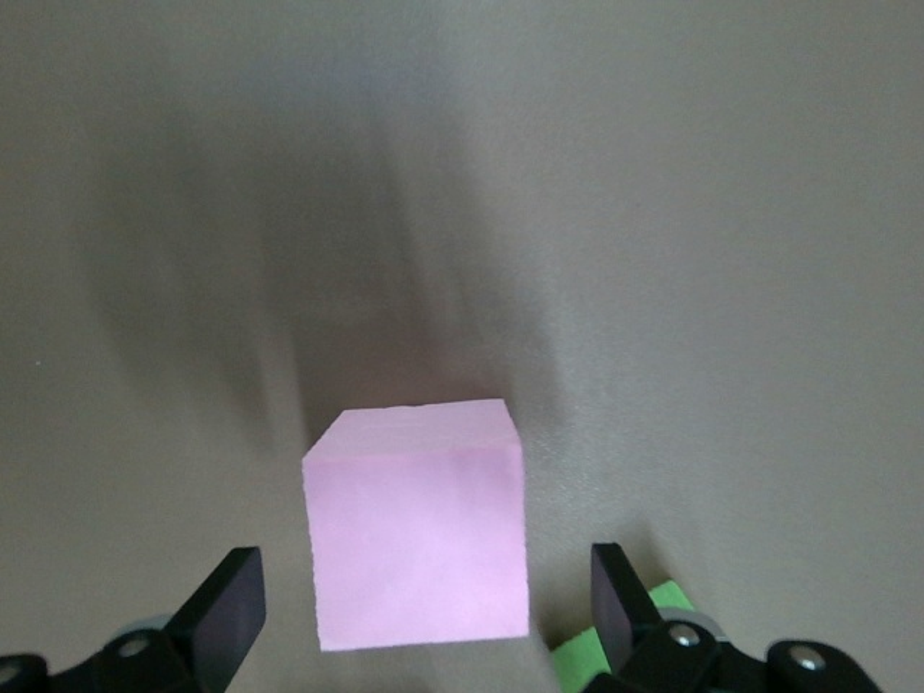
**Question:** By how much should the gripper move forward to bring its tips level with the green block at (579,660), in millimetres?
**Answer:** 46 mm

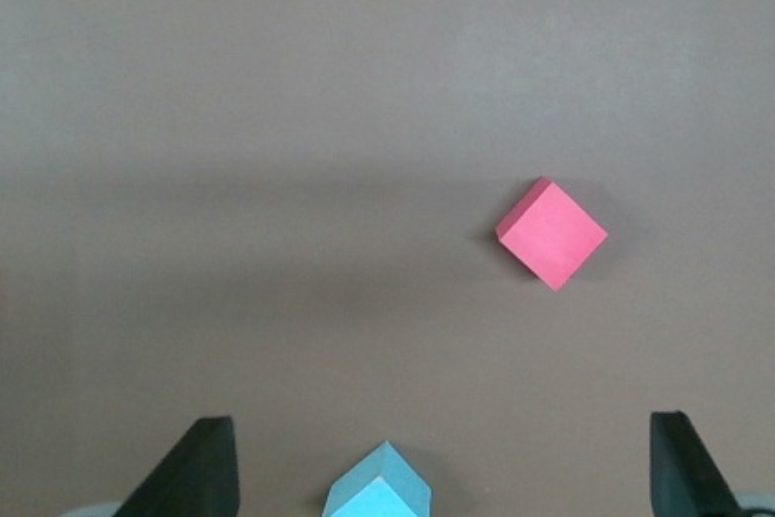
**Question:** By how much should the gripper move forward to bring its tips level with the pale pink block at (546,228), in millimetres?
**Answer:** 363 mm

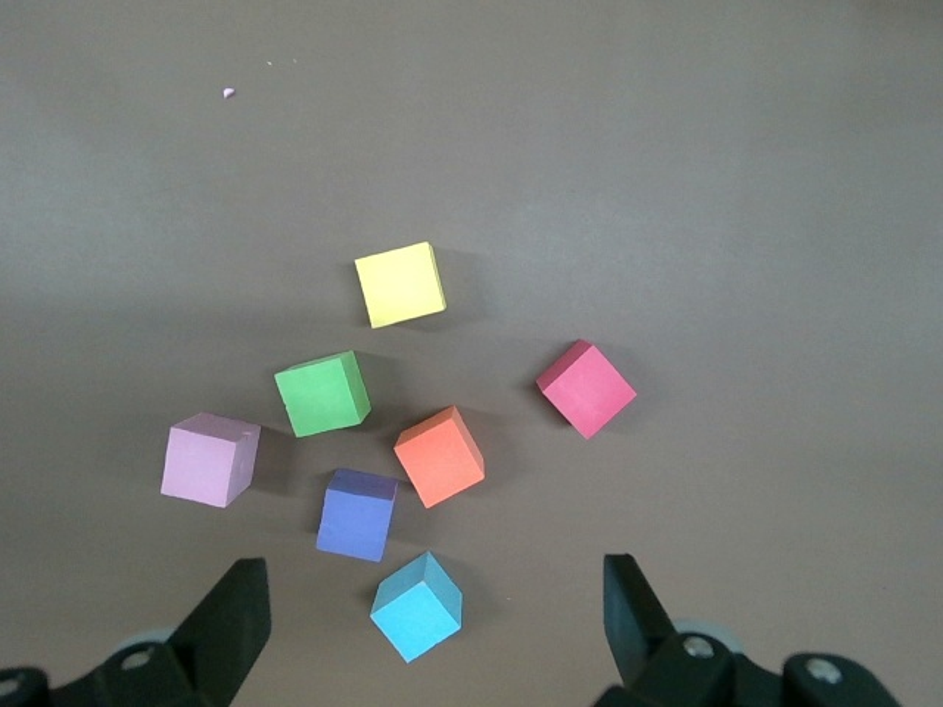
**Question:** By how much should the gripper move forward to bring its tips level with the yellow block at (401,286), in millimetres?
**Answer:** 330 mm

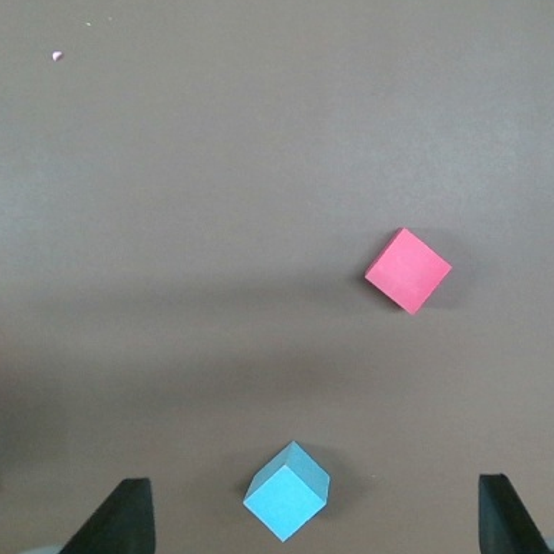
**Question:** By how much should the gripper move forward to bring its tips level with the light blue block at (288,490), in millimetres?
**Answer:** 367 mm

